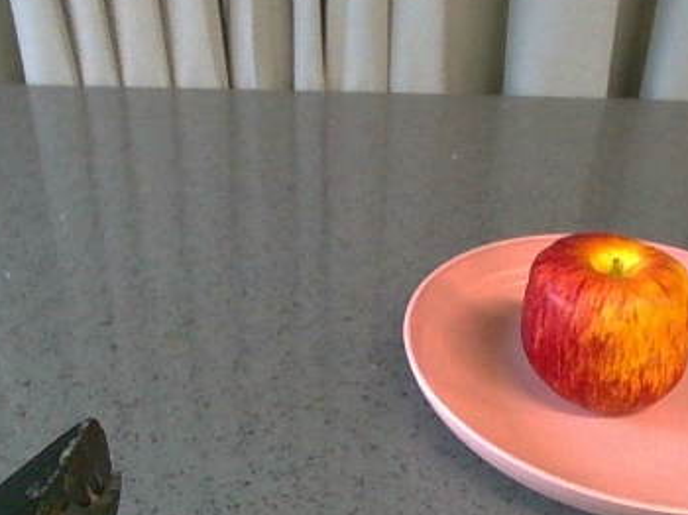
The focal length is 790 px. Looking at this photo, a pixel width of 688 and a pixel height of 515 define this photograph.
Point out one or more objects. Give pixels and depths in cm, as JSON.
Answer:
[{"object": "apple", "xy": [608, 323], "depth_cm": 29.5}]

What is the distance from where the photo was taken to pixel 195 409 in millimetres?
337

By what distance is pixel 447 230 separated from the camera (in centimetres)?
49.0

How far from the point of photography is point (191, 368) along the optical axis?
1.189 ft

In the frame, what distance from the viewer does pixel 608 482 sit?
295 millimetres

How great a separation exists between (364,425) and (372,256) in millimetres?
148

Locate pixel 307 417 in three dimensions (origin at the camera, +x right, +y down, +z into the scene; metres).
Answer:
(-0.015, 0.068, 0.332)

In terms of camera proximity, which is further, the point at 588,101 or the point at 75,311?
the point at 588,101

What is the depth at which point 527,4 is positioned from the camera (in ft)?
2.271

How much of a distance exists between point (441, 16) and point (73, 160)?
0.335 m

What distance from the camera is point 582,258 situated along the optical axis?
0.316 metres

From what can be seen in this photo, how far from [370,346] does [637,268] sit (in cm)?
13.0

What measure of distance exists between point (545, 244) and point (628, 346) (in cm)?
12.8

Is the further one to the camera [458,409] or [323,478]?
[458,409]

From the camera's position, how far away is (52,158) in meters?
0.587

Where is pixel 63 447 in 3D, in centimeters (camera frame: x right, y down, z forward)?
(-3.2, 2.1, 8.9)

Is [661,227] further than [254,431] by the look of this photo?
Yes

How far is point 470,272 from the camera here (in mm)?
396
